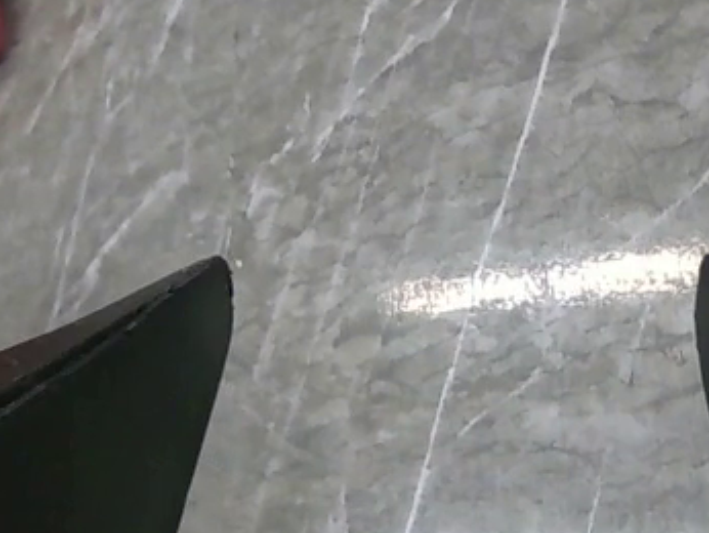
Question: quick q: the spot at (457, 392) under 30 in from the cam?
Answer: Yes.

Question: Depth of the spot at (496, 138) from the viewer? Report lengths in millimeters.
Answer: 341 mm.

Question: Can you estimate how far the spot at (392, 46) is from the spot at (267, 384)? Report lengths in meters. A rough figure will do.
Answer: 0.17 m.

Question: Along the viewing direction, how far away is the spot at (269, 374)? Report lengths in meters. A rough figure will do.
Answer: 0.41 m.

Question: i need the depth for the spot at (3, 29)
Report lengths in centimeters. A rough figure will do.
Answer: 61 cm.

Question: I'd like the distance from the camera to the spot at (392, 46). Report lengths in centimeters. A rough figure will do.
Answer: 38 cm.

